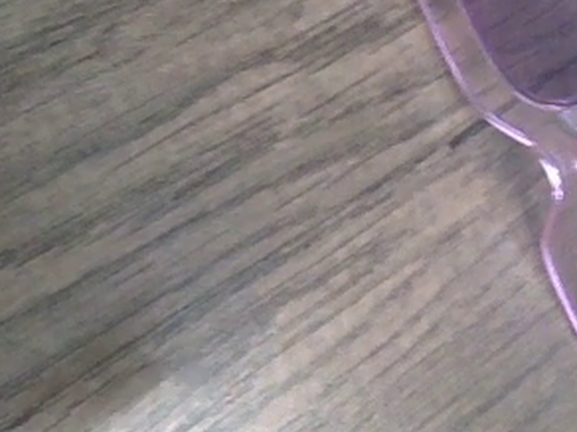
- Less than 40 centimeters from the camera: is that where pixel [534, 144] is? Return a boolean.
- True
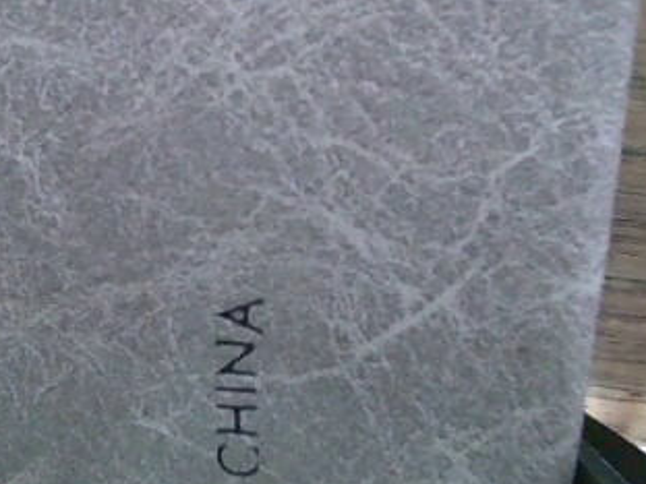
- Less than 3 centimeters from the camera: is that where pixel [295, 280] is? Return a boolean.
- False
